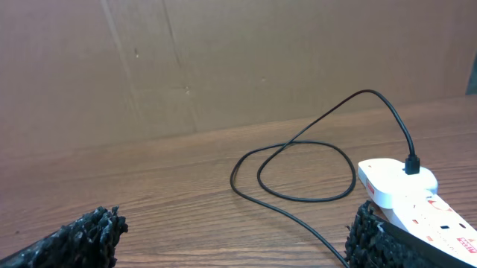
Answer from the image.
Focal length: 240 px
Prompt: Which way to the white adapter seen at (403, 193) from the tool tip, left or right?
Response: Right

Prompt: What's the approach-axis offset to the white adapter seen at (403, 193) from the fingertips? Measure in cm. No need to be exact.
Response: 15 centimeters

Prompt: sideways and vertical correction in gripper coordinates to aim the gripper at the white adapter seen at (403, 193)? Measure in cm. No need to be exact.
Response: Right by 19 centimeters, down by 10 centimeters

